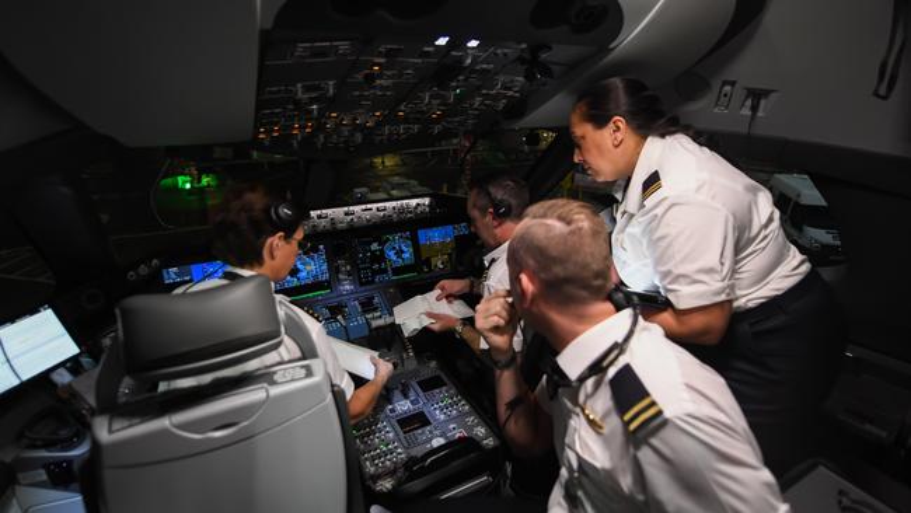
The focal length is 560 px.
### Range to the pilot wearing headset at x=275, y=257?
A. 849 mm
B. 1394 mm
B. 1394 mm

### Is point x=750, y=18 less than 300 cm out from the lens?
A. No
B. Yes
B. Yes

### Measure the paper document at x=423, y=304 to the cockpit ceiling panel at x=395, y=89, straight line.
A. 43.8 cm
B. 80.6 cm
B. 80.6 cm

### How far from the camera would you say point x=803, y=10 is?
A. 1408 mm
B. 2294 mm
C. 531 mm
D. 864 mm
A. 1408 mm

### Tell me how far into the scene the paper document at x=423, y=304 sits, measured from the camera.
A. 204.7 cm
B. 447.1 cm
A. 204.7 cm

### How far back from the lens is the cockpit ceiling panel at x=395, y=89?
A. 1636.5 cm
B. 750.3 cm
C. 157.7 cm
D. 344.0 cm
C. 157.7 cm

